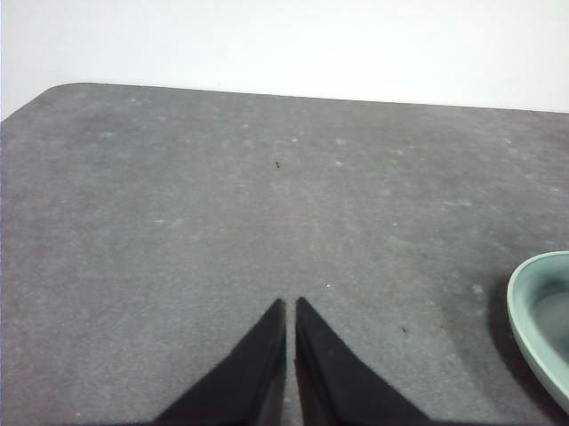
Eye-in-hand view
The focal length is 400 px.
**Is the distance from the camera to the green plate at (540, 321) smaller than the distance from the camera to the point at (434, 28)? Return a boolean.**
true

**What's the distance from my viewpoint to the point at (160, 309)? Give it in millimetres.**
I'd estimate 274 millimetres.

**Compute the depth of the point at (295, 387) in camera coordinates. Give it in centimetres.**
The depth is 23.5 centimetres.

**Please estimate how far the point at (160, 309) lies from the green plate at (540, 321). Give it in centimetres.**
I'd say 27.2 centimetres.

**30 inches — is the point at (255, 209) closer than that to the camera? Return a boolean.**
true

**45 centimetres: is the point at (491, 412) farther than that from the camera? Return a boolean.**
false

